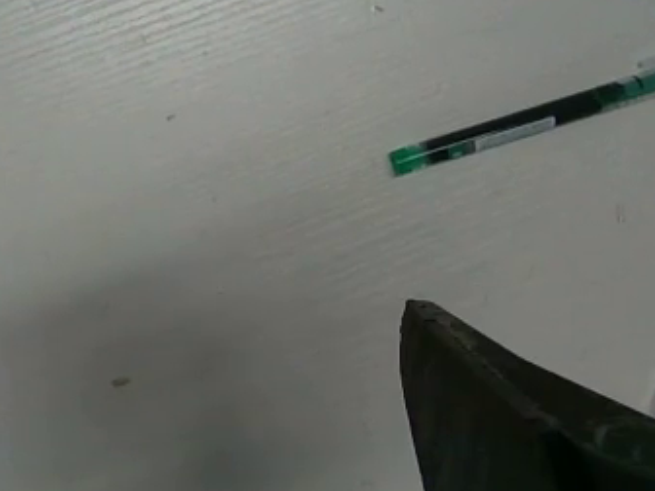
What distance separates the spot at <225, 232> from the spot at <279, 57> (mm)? 66 mm
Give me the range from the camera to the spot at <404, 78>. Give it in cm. 28.2 cm
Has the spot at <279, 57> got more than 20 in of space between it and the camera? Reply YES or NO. NO
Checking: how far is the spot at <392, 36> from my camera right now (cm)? 27.8 cm
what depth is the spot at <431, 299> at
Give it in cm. 30.0 cm
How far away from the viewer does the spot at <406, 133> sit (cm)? 28.6 cm
